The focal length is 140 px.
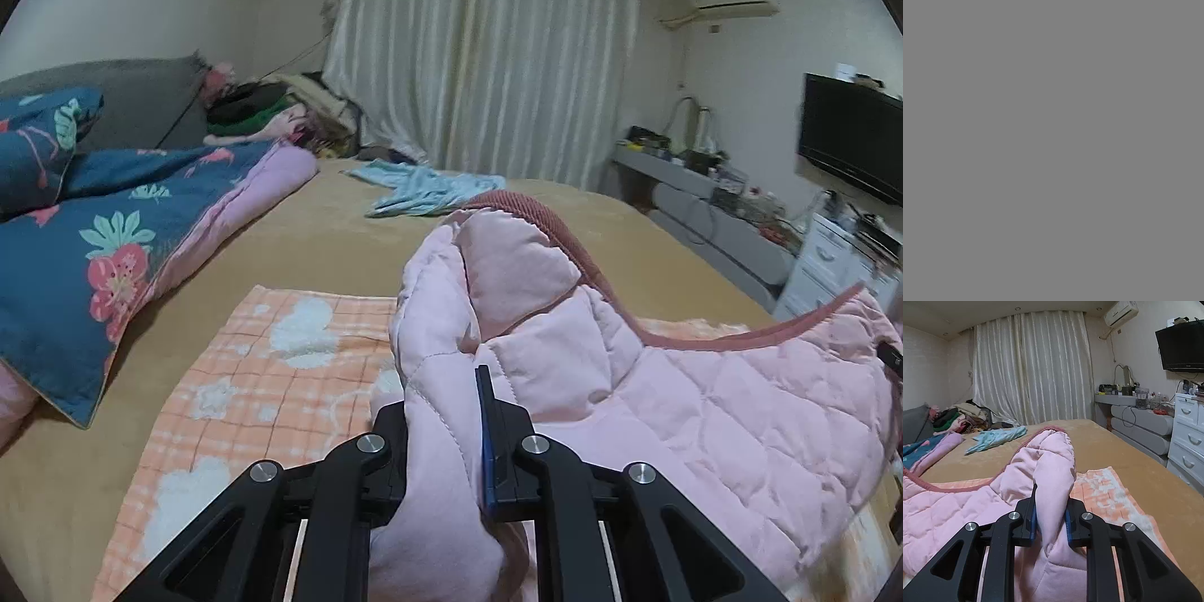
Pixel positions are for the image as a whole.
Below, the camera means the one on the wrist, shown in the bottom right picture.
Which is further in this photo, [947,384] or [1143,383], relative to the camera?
[947,384]

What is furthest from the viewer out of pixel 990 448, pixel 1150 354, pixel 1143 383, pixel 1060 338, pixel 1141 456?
pixel 1060 338

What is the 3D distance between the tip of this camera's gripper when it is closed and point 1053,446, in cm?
4.4

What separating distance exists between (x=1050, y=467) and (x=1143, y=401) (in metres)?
1.994

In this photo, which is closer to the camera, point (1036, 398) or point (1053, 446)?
point (1053, 446)

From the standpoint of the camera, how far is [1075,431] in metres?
1.126

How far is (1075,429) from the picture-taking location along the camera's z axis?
116.1 centimetres

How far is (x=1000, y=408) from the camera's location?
2423 millimetres

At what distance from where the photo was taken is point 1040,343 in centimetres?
203.2

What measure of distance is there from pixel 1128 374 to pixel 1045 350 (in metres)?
1.514

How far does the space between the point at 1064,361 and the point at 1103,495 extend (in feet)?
8.314

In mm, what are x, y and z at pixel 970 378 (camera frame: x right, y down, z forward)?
(-1625, -1453, 2198)

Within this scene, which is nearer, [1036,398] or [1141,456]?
[1141,456]

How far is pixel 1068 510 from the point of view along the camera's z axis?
0.089m

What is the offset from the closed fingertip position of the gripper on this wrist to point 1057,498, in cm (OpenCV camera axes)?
(0.4, -0.6, -3.4)

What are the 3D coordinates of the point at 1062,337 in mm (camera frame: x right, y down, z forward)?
(183, -2117, 2008)

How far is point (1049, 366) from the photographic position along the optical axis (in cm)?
223.0

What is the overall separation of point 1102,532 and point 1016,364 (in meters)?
2.711

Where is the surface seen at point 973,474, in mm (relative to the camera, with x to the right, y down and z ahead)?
(-401, 114, 627)

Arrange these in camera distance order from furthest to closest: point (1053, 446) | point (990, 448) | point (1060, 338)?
1. point (1060, 338)
2. point (990, 448)
3. point (1053, 446)

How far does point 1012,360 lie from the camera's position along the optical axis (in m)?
2.100

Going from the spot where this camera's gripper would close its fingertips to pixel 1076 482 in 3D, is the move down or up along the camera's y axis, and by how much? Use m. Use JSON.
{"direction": "down", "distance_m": 0.070}

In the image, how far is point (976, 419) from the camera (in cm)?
196.8

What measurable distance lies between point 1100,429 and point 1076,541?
114.1 cm

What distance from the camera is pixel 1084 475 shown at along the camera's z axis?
1.697ft

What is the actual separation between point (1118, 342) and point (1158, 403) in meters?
1.528

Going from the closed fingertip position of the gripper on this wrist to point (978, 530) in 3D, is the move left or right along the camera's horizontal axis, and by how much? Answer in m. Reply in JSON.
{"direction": "left", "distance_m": 0.040}
